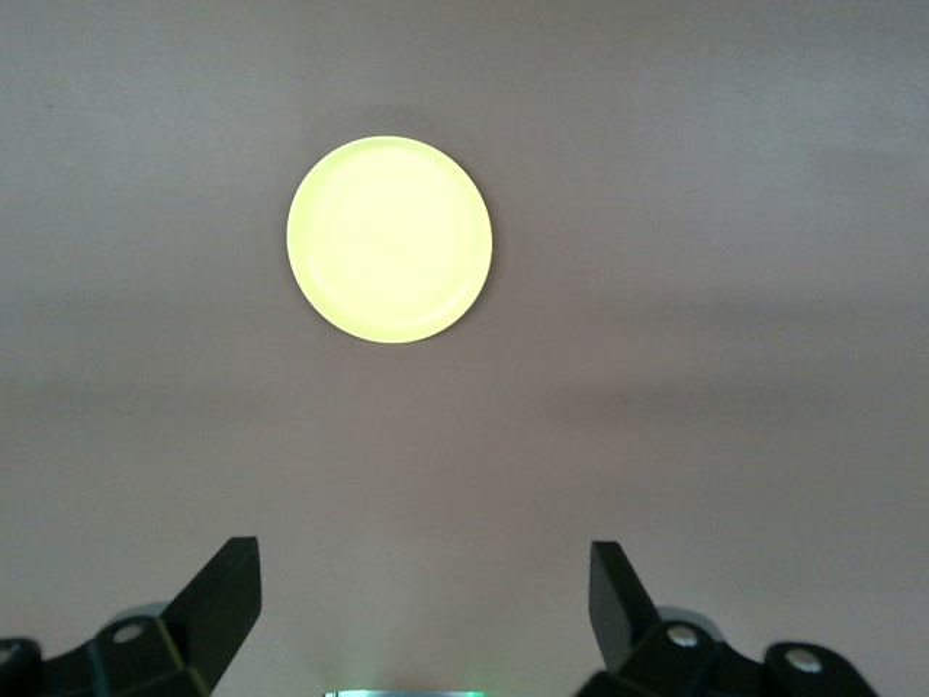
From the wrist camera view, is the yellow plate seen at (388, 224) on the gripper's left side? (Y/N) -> Y
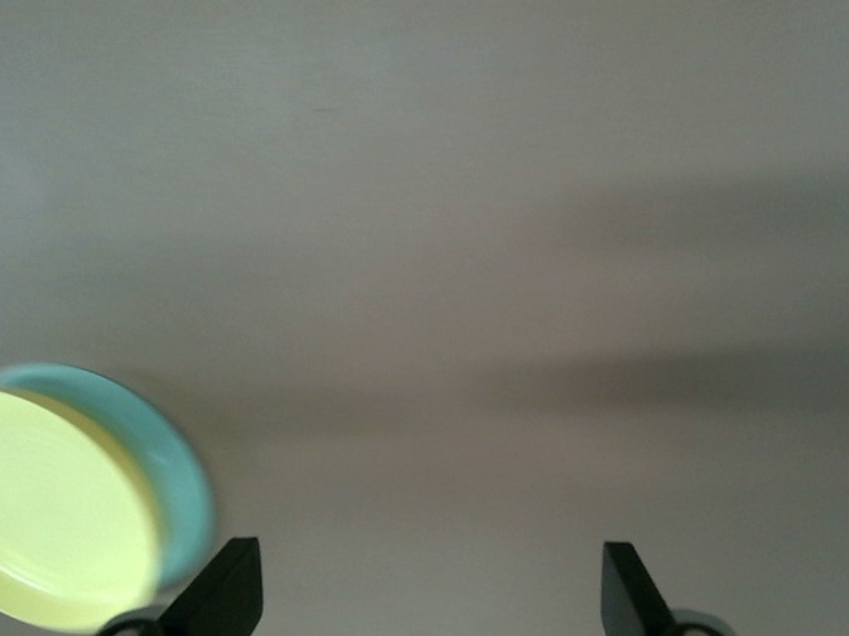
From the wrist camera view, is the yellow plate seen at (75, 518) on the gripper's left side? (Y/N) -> Y
